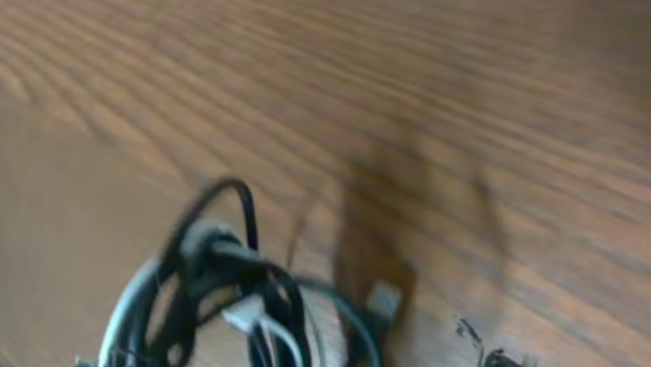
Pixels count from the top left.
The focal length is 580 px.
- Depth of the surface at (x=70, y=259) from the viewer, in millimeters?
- 359 millimeters
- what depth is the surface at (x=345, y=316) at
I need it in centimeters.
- 27.6 centimeters
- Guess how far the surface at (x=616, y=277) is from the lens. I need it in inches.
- 9.2 inches
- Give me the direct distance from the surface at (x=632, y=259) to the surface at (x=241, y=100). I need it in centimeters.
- 20.4 centimeters
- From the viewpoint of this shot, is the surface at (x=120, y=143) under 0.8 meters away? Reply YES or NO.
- YES
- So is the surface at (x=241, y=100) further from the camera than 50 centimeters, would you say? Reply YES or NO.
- NO
